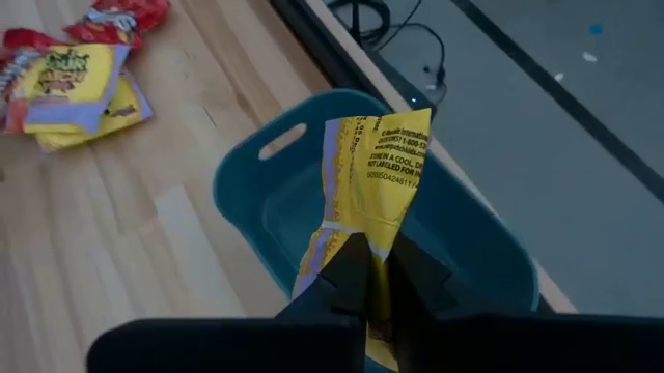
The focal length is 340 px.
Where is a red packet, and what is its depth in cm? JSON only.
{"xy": [114, 24], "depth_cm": 27.2}
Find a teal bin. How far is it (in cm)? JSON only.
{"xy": [268, 191], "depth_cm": 21.0}
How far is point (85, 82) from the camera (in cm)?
24.5
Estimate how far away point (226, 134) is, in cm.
25.1
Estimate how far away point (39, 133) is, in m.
0.23
